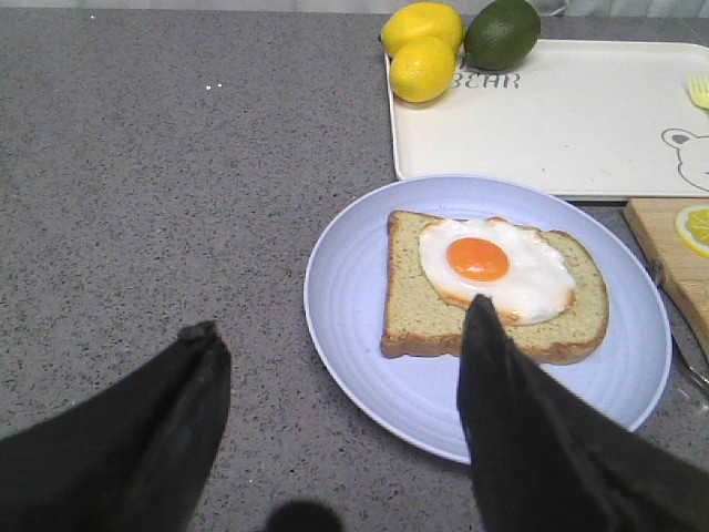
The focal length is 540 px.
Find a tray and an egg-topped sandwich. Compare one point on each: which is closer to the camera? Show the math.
Tray: at (594, 119), depth: about 53.0 cm
Egg-topped sandwich: at (540, 277), depth: about 34.9 cm
Compare the depths: 34.9 < 53.0
Answer: egg-topped sandwich
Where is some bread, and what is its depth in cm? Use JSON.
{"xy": [422, 326], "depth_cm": 33.4}
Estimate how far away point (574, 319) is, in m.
0.34
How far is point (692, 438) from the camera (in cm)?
31.5
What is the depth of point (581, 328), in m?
0.34
